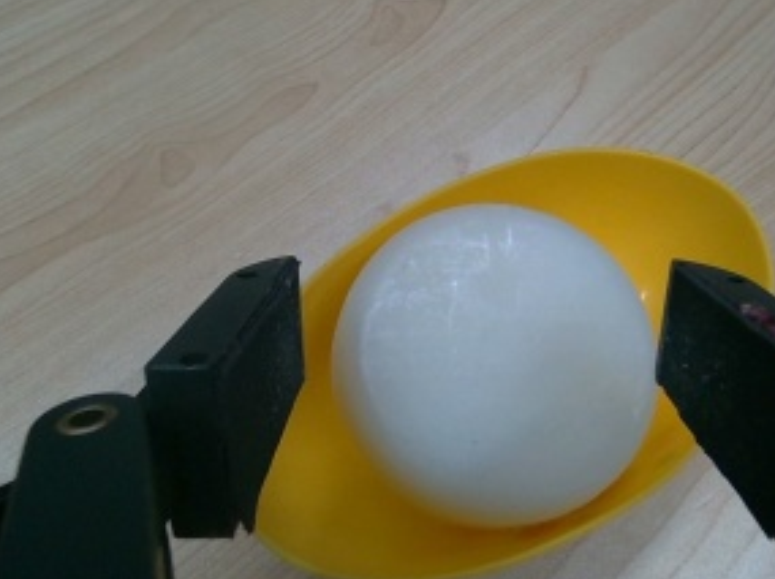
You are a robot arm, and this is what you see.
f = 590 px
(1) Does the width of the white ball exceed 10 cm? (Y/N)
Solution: N
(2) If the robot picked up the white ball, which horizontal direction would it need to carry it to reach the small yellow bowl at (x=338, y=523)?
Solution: left
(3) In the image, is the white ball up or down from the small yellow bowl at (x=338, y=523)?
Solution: up
